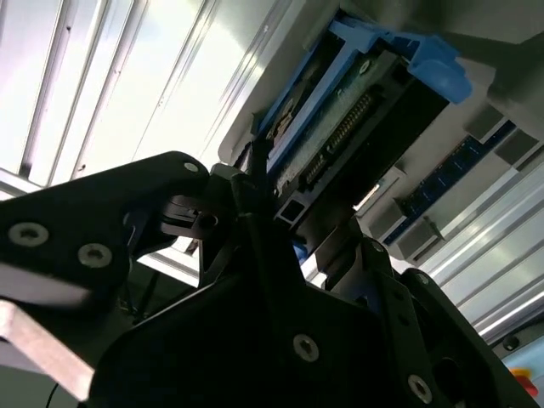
Of pixel (456, 273) and pixel (445, 142), the one with the larger depth is pixel (456, 273).
The depth at pixel (167, 70) is 25 cm.
Seen from the camera, pixel (189, 252) lies at a depth of 34 cm.
From pixel (173, 104) to pixel (527, 172) it is 30 cm.
Seen from the camera, pixel (405, 25) lies at a depth of 22 cm.
The estimated depth of pixel (527, 172) from the camera is 28 cm.
